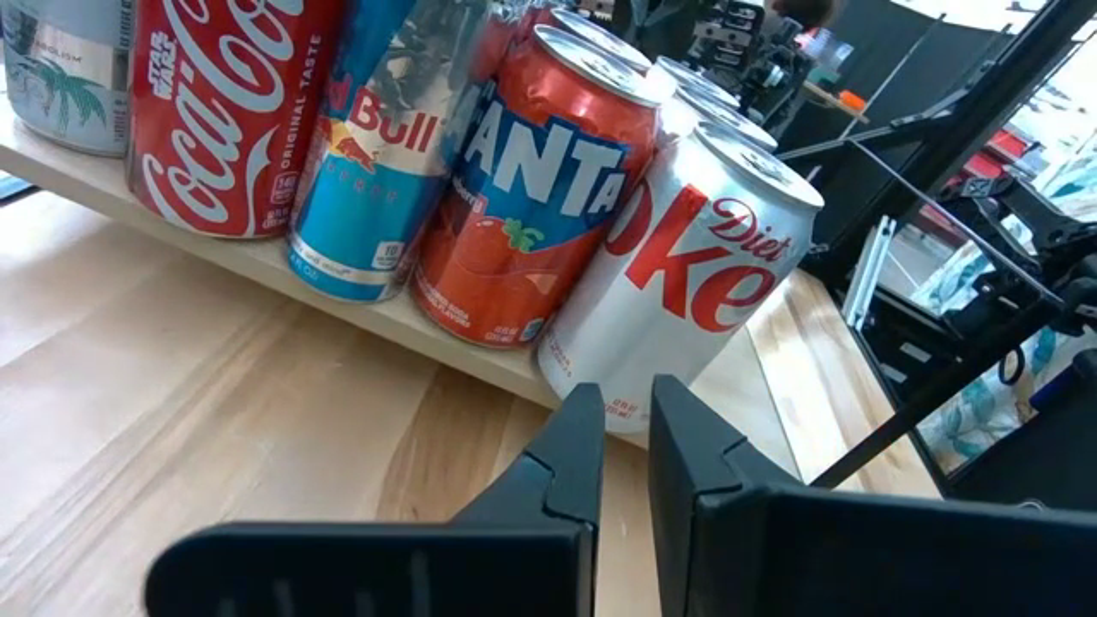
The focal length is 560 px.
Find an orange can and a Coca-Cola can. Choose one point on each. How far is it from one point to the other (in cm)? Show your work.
Orange can: pixel (557, 151), depth ≈ 19.6 cm
Coca-Cola can: pixel (703, 249), depth ≈ 20.0 cm
Gap in the image plane ≈ 6.3 cm
Depth gap = 20.0 - 19.6 = 0.4 cm
Distance = sqrt(gap in the image plane^2 + depth gap^2) = sqrt(6.3^2 + 0.4^2) = 6.3 cm
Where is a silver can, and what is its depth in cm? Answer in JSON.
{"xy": [65, 35], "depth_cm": 19.9}
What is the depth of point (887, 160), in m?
0.692
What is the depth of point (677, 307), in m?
0.216
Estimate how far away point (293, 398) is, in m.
0.232
